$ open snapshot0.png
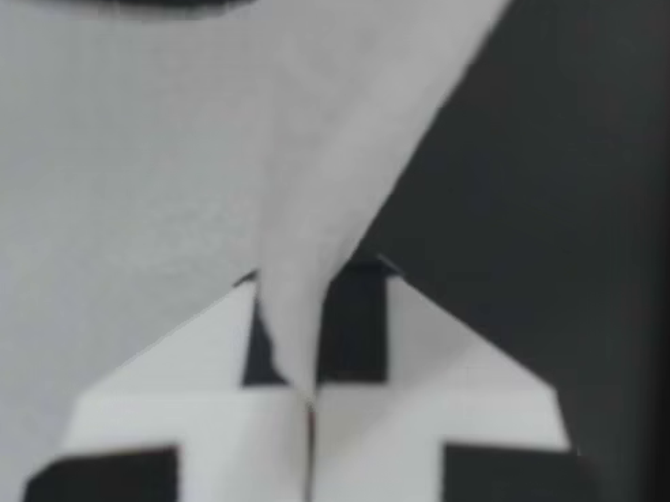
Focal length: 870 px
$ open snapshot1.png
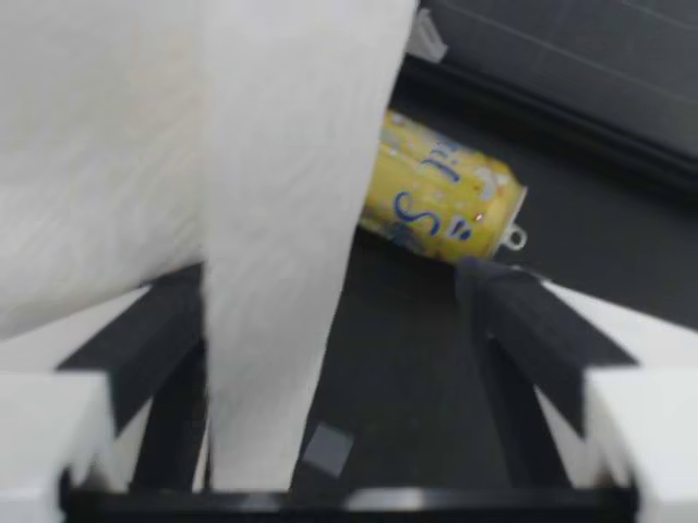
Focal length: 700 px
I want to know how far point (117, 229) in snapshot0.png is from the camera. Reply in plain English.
Somewhere near 23.6 cm.
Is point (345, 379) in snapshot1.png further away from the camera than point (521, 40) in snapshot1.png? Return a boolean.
false
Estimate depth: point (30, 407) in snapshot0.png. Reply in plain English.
Depth: 20.5 cm.
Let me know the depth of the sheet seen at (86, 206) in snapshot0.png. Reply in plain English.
About 23.4 cm from the camera.
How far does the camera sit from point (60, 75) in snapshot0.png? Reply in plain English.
24.6 cm.
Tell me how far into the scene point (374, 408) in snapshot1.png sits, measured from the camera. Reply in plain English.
Somewhere near 35.0 cm.
